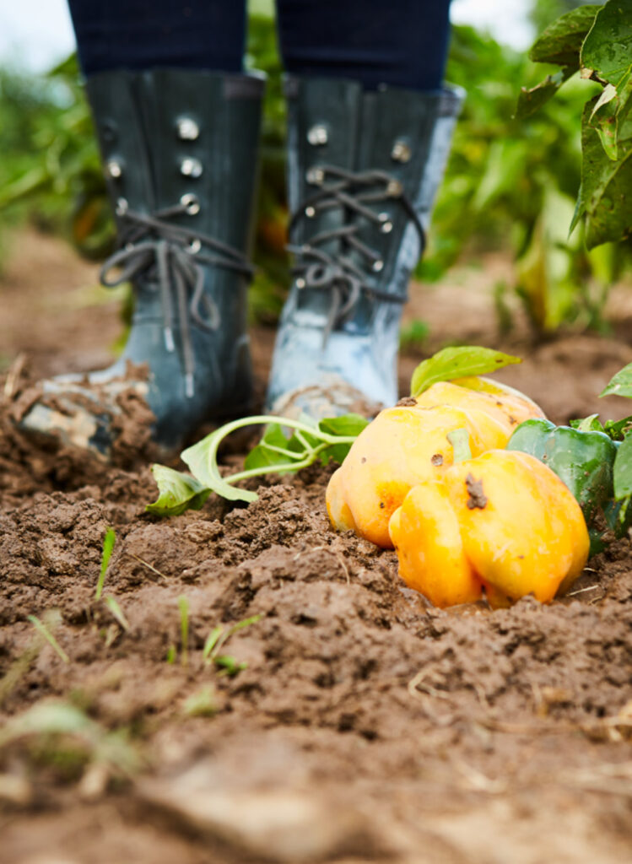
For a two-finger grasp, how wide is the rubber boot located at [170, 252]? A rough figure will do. 10 centimeters
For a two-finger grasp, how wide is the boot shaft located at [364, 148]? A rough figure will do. 11 centimeters
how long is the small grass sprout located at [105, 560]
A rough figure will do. 4 centimeters
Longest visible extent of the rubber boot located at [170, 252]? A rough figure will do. 26 centimeters
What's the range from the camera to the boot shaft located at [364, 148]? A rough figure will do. 88 centimeters
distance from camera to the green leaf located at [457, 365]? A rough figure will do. 68 centimeters
